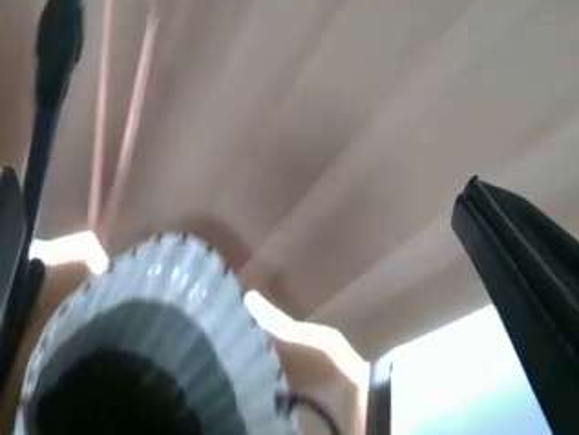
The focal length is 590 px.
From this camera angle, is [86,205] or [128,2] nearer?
[128,2]

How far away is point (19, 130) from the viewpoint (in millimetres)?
940

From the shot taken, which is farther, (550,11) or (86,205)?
(86,205)

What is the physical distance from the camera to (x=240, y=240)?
1122 millimetres

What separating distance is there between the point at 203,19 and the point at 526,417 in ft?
2.589

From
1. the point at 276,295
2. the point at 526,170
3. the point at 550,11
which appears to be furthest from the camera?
the point at 276,295

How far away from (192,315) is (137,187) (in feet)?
0.845

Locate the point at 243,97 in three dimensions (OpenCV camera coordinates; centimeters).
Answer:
(-6.3, -16.0, 80.8)

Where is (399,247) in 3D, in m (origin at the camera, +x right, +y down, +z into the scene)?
(0.184, 0.054, 1.065)

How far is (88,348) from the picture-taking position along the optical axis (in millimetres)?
911

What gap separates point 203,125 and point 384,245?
39.5 cm

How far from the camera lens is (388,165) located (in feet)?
2.920

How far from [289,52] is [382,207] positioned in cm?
33.4

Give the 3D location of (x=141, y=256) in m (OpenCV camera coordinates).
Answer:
(-0.198, 0.054, 0.781)

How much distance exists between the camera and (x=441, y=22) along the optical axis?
68.4cm

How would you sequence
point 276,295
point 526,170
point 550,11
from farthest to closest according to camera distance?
point 276,295 > point 526,170 > point 550,11

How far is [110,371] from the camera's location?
3.231 ft

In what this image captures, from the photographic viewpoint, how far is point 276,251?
1.136 m

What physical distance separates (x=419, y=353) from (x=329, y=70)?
737 mm

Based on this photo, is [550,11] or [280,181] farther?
[280,181]

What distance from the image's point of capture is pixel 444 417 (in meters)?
1.146

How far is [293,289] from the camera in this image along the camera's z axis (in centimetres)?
125.8

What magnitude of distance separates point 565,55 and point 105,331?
0.708m
